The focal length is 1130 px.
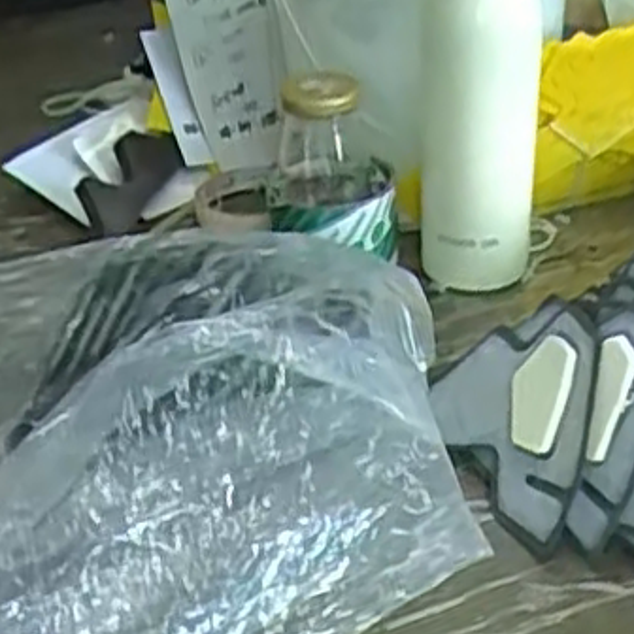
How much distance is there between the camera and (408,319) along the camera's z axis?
1.627 feet

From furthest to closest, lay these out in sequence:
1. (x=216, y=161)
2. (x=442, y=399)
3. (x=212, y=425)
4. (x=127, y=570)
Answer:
(x=216, y=161)
(x=442, y=399)
(x=212, y=425)
(x=127, y=570)

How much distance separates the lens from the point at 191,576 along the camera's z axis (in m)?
0.355

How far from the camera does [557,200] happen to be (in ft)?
2.579

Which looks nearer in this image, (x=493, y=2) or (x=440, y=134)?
(x=493, y=2)

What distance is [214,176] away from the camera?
33.13 inches

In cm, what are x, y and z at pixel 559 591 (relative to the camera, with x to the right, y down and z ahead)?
(10.6, 12.1, 48.5)

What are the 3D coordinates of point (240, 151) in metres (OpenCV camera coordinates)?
(-0.056, -0.121, 0.844)

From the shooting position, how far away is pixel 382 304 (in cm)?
47.5

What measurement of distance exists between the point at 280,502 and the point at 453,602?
0.473ft

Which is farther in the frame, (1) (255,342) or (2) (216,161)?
(2) (216,161)

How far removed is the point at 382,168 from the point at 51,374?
27.0 centimetres

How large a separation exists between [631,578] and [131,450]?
241 millimetres

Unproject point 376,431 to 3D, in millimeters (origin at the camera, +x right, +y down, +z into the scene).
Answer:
(22, 42, 410)

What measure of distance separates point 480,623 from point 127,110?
51.6 centimetres

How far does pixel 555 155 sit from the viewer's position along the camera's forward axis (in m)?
0.753

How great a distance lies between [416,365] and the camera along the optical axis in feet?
1.583

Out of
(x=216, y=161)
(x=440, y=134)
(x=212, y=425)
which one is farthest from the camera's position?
(x=216, y=161)

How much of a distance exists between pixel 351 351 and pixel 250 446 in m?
0.057

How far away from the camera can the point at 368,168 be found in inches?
29.18

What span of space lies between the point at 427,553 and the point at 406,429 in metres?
0.053

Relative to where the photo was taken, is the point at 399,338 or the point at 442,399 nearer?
the point at 399,338

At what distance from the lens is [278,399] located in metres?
0.403
